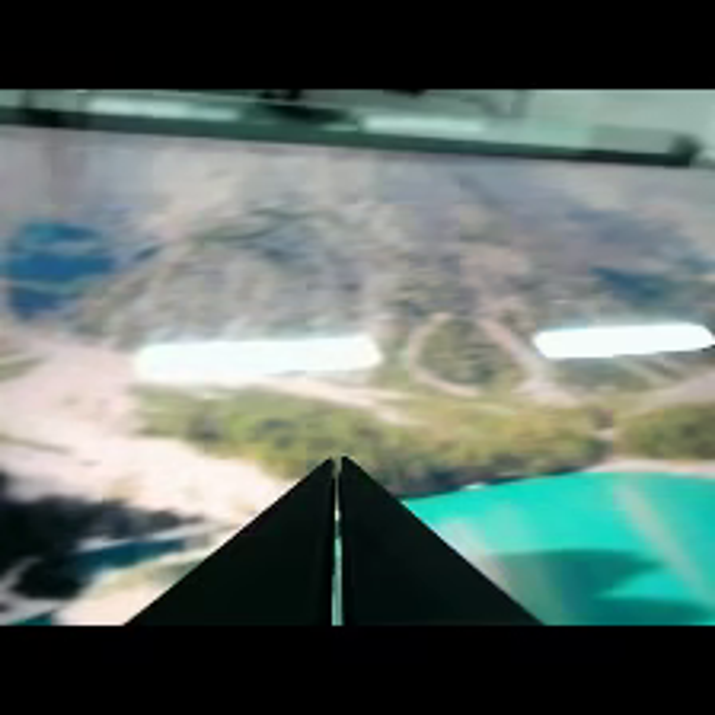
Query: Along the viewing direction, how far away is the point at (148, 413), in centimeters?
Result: Close to 57.4 centimeters.
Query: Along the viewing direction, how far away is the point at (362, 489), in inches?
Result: Estimated at 5.8 inches.
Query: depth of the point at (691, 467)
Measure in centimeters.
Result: Looks like 65.6 centimeters.
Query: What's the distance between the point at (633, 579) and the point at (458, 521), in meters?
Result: That's roughly 0.132 meters.
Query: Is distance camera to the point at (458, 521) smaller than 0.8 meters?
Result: yes
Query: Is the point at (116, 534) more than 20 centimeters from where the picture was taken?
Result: yes
